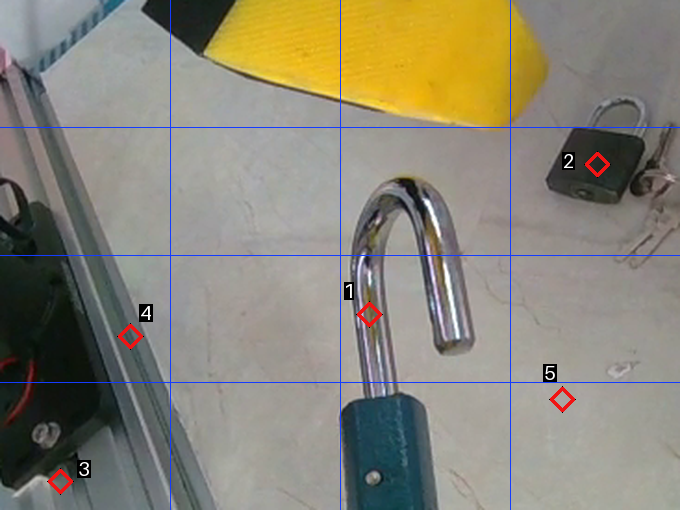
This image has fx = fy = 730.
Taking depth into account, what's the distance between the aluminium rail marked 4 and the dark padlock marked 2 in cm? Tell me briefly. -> roughly 25.2 cm
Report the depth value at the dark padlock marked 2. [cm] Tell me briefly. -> Somewhere near 29.0 cm.
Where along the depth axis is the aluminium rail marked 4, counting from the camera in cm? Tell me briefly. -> Depth: 39.3 cm.
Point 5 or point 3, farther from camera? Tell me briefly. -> Point 3 lies farther out.
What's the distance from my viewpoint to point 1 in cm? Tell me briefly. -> Maybe 9.3 cm.
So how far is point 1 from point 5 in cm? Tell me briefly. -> Somewhere around 18.8 cm.
